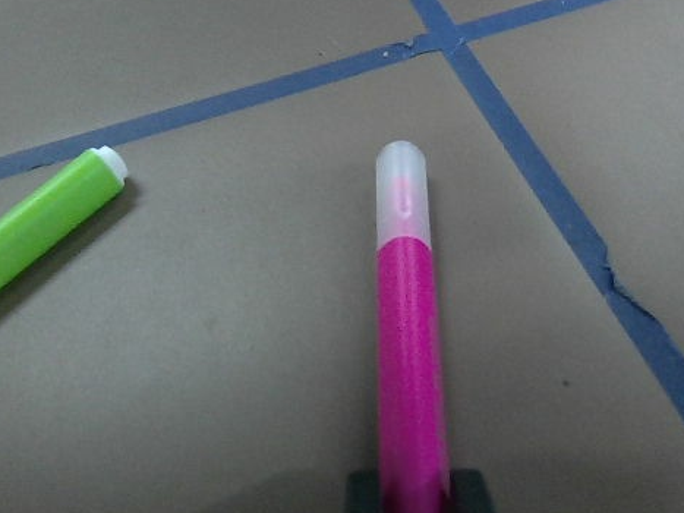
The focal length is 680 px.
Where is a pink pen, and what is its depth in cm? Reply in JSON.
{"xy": [412, 450], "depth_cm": 15.2}
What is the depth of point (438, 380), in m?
0.167
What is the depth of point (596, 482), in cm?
16.1
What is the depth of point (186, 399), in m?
0.179
